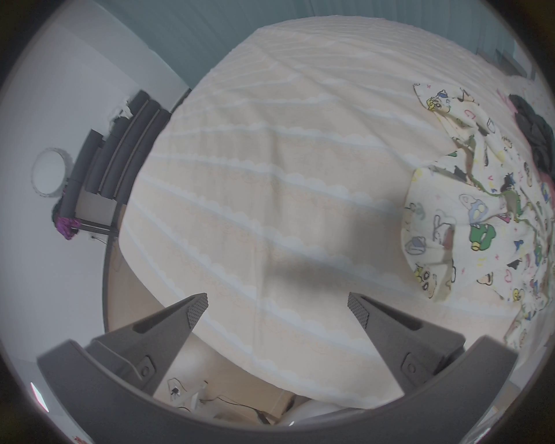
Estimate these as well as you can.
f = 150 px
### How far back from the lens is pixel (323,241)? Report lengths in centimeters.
approx. 15.9 centimeters

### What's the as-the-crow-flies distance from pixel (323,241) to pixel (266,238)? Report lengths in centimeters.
approx. 6.8 centimeters

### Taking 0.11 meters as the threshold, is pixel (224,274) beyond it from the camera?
yes

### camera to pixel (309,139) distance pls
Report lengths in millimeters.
approx. 192 millimeters

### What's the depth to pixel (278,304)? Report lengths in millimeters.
approx. 158 millimeters

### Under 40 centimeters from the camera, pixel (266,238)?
yes

